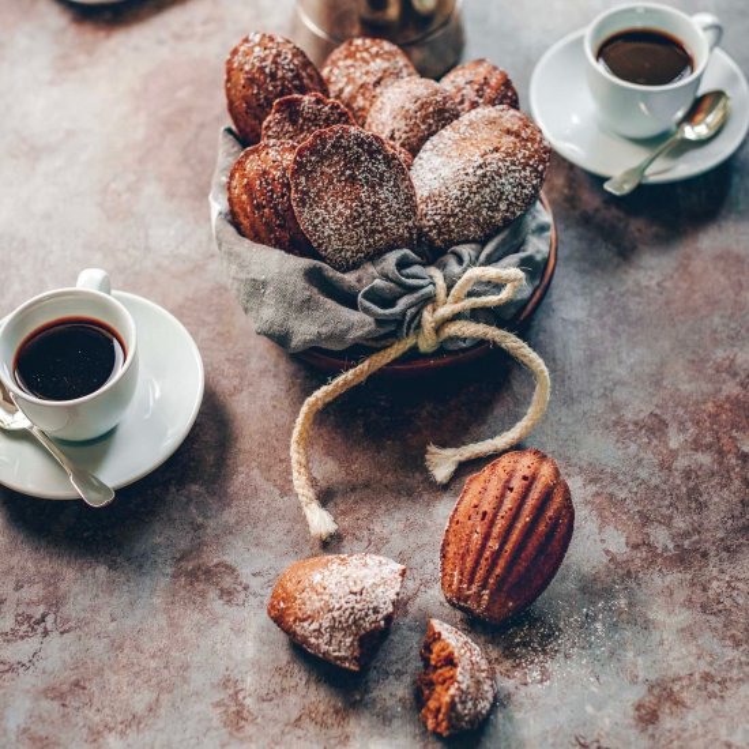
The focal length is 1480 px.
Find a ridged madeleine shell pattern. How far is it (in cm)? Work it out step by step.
Position in the image: (507, 535)
Opposite edges: (473, 614), (542, 454)
Size in pixels = sqrt((542 - 473)**2 + (614 - 454)**2) = 174 px
True size ~ 7.9 cm
Distance from the camera = focal length * true size / size in pixels = 1480 * 7.9 / 174 = 67.2 cm
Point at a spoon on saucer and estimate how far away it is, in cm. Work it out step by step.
Position in the image: (685, 130)
Opposite edges: (610, 192), (729, 97)
Size in pixels = sqrt((729 - 610)**2 + (192 - 97)**2) = 152 px
True size ~ 8.2 cm
Distance from the camera = focal length * true size / size in pixels = 1480 * 8.2 / 152 = 79.8 cm
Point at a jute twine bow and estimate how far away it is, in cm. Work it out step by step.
Position in the image: (428, 343)
Opposite edges: (297, 490), (523, 278)
Size in pixels = sqrt((523 - 297)**2 + (490 - 278)**2) = 310 px
True size ~ 14.8 cm
Distance from the camera = focal length * true size / size in pixels = 1480 * 14.8 / 310 = 70.7 cm
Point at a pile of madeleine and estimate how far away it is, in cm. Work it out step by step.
Position in the image: (373, 153)
Opposite edges: (237, 134), (545, 169)
Size in pixels = sqrt((545 - 237)**2 + (169 - 134)**2) = 310 px
True size ~ 14.9 cm
Distance from the camera = focal length * true size / size in pixels = 1480 * 14.9 / 310 = 71.1 cm
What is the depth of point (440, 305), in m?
0.698
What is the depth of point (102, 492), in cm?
68.3
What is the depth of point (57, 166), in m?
0.828
